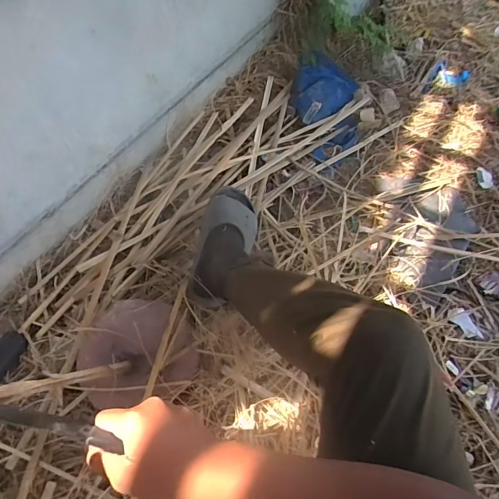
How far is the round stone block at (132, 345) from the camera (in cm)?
75.4
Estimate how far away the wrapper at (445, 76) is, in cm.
133.6
